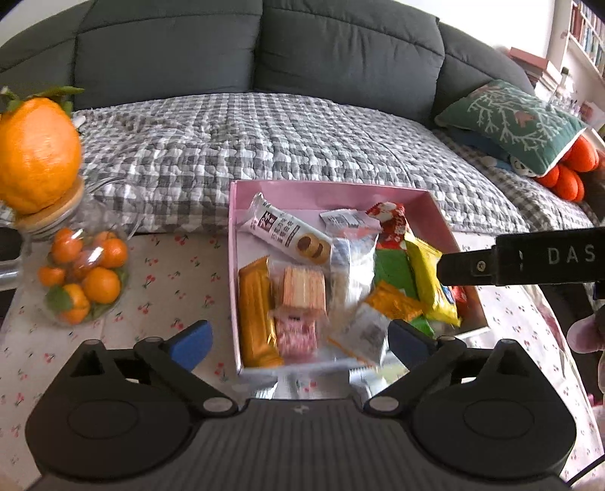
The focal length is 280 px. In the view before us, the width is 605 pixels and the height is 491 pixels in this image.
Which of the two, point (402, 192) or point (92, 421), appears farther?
point (402, 192)

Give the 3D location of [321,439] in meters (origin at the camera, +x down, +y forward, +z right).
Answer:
(0.038, 0.049, 0.004)

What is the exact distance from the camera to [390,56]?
0.645 metres

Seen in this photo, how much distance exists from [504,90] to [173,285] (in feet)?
3.457

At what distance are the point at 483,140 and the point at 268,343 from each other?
80.1 cm

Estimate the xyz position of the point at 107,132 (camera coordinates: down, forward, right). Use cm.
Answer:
(-26.3, 45.0, -40.7)

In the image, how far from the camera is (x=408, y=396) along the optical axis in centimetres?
6.2

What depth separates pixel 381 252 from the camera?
27.3cm

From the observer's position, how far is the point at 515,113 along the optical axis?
1.726 ft

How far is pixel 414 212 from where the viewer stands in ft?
1.161

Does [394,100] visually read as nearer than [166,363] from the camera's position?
No

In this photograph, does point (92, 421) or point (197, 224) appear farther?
point (197, 224)

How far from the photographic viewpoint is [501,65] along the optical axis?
0.691m

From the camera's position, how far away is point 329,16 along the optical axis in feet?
1.937

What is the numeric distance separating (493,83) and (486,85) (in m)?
0.039

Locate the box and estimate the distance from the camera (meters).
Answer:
[333, 189], 0.320 meters

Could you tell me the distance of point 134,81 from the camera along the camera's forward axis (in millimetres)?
563

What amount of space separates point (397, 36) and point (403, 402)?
0.952 meters
